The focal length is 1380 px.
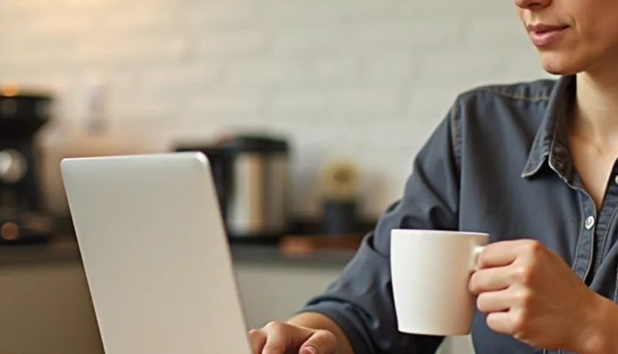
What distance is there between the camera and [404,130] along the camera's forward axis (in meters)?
3.39

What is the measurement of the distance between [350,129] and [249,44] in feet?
1.30

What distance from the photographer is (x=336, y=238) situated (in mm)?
3218

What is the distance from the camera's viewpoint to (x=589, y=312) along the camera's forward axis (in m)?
1.17

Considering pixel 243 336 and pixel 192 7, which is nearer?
pixel 243 336

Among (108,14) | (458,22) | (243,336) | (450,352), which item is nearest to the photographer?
(243,336)

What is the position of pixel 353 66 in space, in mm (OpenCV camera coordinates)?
(114, -279, 3484)

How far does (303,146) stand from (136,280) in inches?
95.2

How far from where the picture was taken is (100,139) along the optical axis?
13.1 feet

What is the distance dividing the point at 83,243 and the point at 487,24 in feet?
6.95

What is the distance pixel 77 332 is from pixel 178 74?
0.80 metres

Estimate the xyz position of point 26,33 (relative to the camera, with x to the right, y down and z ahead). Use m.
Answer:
(-0.85, -0.43, 4.15)

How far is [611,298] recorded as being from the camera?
1473 mm

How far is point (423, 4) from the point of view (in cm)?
335

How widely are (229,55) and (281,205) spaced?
474 millimetres

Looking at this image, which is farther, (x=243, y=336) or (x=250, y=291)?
(x=250, y=291)

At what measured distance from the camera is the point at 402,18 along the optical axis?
3.39 meters

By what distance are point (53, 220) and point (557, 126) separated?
2673mm

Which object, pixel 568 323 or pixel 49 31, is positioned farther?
pixel 49 31

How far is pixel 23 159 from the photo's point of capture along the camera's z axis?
12.0 ft

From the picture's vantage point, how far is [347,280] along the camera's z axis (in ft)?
5.32

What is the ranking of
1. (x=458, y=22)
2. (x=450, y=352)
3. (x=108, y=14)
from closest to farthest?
(x=450, y=352) < (x=458, y=22) < (x=108, y=14)

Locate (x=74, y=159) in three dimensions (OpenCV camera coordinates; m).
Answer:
(-0.21, -0.02, 1.22)
